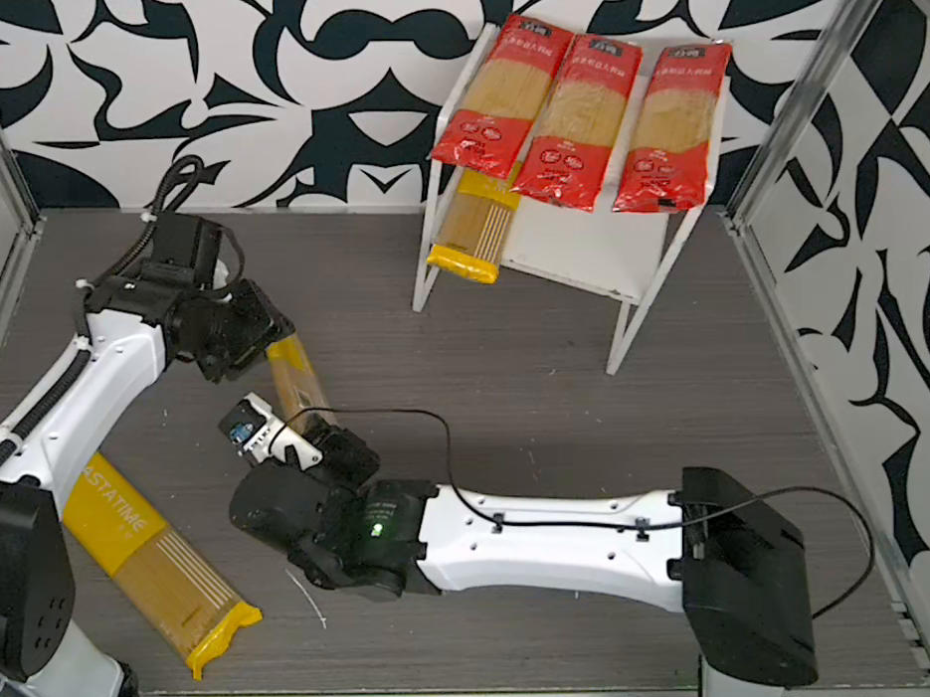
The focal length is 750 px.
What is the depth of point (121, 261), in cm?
69.0
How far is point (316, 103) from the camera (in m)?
1.136
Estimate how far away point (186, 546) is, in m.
0.872
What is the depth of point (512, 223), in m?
0.999
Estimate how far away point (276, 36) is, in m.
1.052
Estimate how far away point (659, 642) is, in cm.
82.6
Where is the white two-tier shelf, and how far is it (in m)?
(478, 226), 0.971 m
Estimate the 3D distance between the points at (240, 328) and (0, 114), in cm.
63.2
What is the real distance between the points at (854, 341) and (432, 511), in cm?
77.8
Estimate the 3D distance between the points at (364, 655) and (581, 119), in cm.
62.9
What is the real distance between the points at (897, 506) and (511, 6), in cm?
81.0
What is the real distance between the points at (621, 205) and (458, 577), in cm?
42.8
